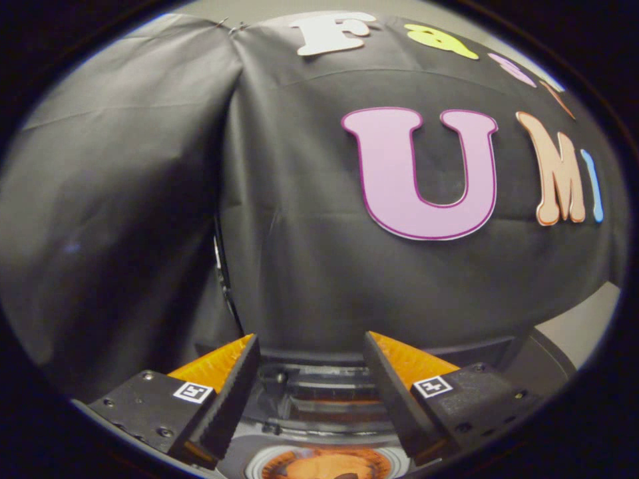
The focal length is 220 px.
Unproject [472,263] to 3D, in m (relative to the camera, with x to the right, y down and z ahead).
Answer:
(0.297, 0.050, 0.346)

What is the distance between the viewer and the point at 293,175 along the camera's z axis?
0.388 meters

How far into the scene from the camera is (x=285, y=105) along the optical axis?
0.368 metres

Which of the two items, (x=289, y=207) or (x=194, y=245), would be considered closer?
(x=194, y=245)

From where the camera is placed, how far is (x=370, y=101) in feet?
1.086

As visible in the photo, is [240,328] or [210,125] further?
[240,328]

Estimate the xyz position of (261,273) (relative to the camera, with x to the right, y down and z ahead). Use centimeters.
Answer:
(-9.6, 6.4, 35.1)

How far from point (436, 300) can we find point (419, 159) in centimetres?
31.1

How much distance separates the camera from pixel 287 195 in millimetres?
391

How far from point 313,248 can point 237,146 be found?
256 millimetres

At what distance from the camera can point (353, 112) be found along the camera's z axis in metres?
0.345

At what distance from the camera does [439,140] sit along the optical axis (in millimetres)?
314

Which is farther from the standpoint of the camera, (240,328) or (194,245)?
(240,328)

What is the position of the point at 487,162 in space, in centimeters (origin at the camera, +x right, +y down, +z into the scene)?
(31.1, -16.8, 28.9)

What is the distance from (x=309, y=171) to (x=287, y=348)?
0.411 metres

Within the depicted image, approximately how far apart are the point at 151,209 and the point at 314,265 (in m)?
0.301

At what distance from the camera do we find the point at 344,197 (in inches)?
15.12

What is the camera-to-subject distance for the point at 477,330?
36.3cm

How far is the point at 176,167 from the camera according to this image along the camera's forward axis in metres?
0.254

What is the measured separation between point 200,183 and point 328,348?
1.537 feet

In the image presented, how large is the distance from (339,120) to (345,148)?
72 millimetres
